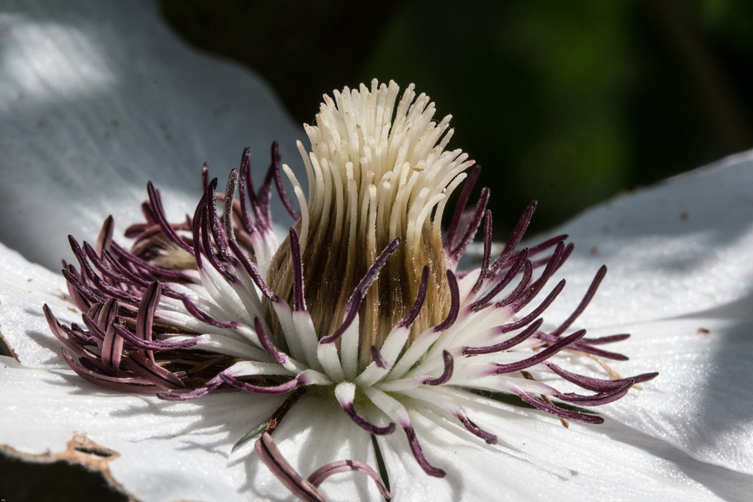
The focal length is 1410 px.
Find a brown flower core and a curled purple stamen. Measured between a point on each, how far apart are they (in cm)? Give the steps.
Brown flower core: pixel (369, 212), depth ~ 8.2 cm
Curled purple stamen: pixel (539, 355), depth ~ 7.9 cm
Gap across the image ~ 1.3 cm
Depth gap = 8.2 - 7.9 = 0.3 cm
Distance = sqrt(gap across the image**2 + depth gap**2) = sqrt(1.3**2 + 0.3**2) = 1.3 cm
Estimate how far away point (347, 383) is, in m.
0.078
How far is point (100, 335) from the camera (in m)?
0.076
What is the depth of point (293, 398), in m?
0.078
